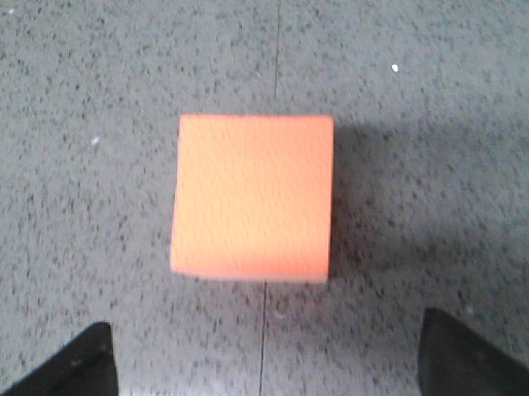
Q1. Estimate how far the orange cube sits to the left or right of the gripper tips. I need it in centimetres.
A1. left 0.5 cm

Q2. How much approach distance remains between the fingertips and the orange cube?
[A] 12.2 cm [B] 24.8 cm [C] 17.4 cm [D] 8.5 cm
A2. D

